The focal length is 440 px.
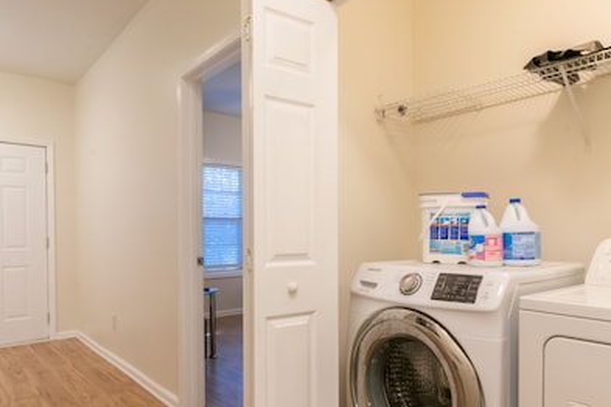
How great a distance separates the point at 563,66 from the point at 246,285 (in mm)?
1464

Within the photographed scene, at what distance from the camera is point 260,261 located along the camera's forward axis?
1518 mm

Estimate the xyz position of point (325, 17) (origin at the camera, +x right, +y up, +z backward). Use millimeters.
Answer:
(83, 715, -1773)

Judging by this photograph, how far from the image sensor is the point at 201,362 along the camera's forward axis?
270 cm

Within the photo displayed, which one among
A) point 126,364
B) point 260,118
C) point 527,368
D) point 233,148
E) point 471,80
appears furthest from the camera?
point 233,148

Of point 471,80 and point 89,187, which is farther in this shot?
point 89,187

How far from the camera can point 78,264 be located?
4.63m

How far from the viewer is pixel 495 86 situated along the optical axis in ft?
6.97

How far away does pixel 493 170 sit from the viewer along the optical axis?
7.08ft

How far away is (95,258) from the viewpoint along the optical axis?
415 cm

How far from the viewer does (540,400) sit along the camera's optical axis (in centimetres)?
118

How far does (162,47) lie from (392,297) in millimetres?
2410

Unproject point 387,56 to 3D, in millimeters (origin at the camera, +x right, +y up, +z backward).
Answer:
(459, 798, -2471)

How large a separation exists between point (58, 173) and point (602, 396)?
16.5ft

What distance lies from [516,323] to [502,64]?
1.34 metres

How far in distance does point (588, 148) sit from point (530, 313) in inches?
38.3

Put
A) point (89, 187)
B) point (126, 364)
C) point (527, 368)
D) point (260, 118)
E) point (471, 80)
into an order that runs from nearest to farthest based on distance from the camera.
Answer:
1. point (527, 368)
2. point (260, 118)
3. point (471, 80)
4. point (126, 364)
5. point (89, 187)

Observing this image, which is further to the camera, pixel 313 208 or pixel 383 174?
pixel 383 174

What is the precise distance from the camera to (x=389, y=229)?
238cm

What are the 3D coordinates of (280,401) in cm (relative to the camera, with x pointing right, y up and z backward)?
(-9, -72, -153)

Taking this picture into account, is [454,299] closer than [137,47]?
Yes

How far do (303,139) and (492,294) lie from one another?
2.83 ft

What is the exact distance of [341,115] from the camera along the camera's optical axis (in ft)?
7.33
